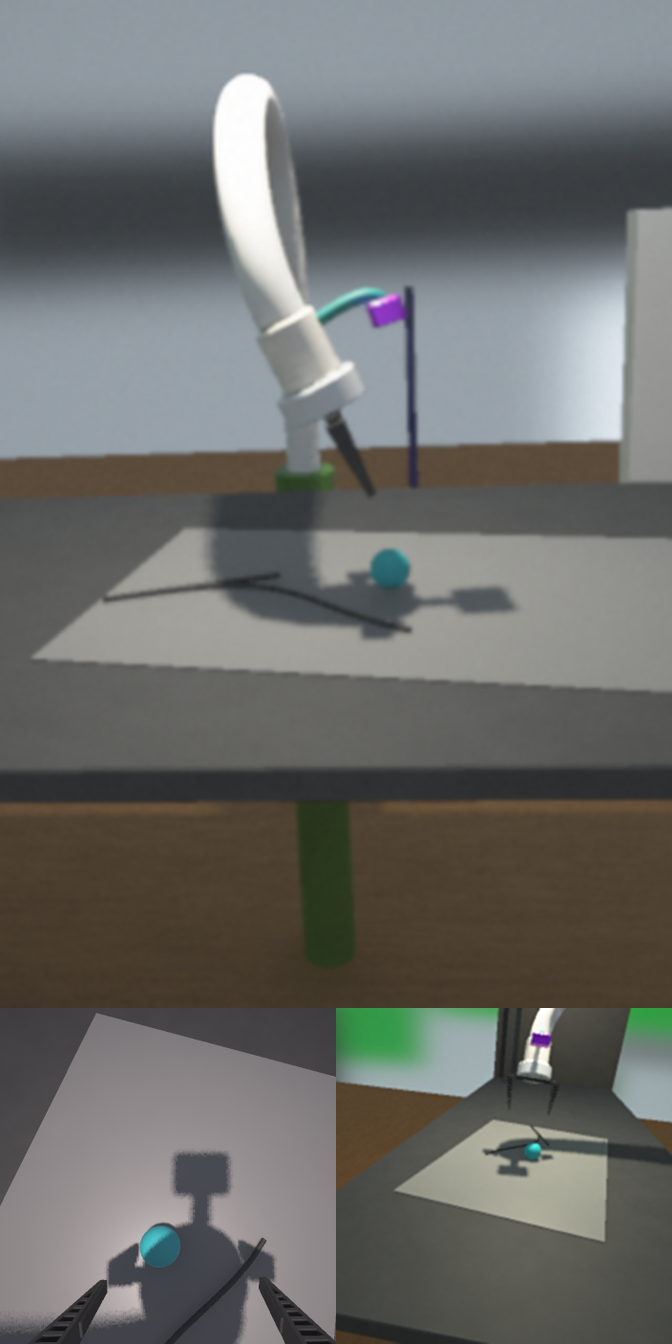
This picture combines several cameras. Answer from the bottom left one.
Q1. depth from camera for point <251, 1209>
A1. 26.5 centimetres

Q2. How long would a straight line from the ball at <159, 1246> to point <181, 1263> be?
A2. 5.2 centimetres

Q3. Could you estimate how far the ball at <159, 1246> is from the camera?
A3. 21.8 centimetres

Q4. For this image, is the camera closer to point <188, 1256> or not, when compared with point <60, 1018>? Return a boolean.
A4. True

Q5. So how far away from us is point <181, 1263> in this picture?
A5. 25.2 centimetres

